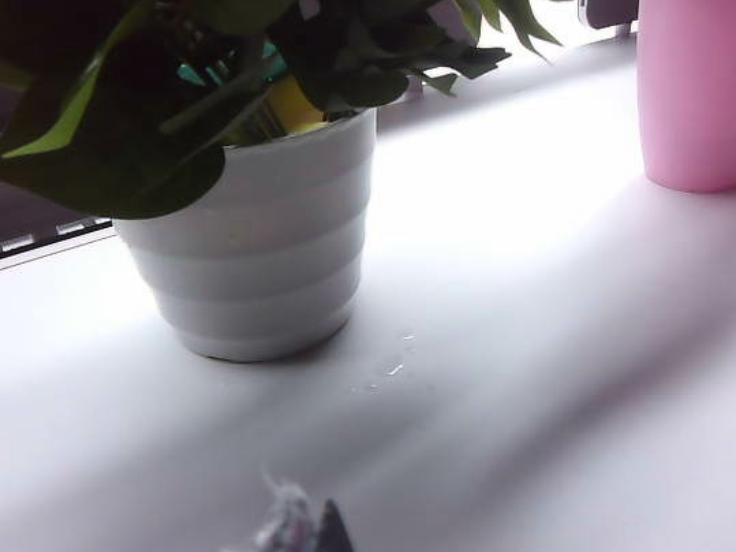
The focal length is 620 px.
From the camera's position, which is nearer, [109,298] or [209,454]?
[209,454]

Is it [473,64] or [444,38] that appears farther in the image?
[473,64]

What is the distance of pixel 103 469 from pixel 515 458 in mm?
188

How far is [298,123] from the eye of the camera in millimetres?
278

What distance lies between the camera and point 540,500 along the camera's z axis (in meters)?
0.257

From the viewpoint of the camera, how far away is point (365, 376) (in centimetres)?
32.9

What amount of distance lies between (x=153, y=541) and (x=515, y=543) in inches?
5.69

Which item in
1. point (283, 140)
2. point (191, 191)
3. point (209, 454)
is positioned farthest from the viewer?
point (209, 454)

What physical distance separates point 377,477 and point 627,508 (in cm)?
10.3

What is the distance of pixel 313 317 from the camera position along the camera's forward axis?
33.7 centimetres

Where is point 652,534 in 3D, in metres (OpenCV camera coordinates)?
(0.110, 0.100, 0.241)

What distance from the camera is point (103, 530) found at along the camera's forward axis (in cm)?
25.9

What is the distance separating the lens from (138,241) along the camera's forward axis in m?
0.300

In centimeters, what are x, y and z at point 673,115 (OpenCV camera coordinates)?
(22.5, -11.8, 45.8)

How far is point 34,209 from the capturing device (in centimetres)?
55.5

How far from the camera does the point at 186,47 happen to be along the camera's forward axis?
0.205 metres

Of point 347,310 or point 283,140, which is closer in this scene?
point 283,140

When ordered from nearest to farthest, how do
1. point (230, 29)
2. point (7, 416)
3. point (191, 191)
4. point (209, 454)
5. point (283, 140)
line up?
point (230, 29) → point (191, 191) → point (283, 140) → point (209, 454) → point (7, 416)

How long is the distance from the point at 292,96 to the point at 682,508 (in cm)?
23.4

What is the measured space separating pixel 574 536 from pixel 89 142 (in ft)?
0.735

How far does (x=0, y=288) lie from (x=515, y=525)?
37.2 cm

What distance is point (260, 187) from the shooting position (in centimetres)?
27.2

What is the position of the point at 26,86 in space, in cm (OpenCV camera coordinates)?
(-10.6, -5.9, 19.4)
